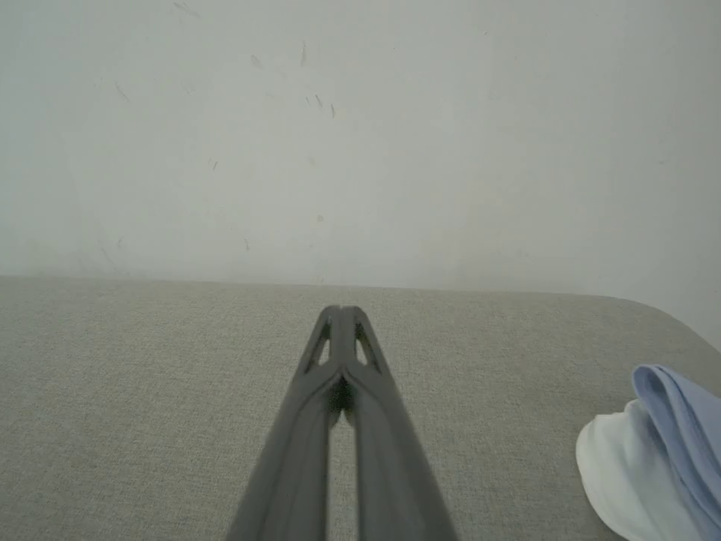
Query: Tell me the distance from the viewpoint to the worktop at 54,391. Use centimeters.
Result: 27.3 cm.
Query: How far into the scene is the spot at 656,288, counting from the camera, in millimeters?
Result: 568 mm.
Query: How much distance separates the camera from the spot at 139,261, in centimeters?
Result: 63.7 cm.
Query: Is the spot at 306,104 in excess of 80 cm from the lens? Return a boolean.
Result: False
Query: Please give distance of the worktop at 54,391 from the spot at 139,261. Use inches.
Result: 16.2 in.
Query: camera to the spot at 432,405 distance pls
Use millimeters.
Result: 272 mm.
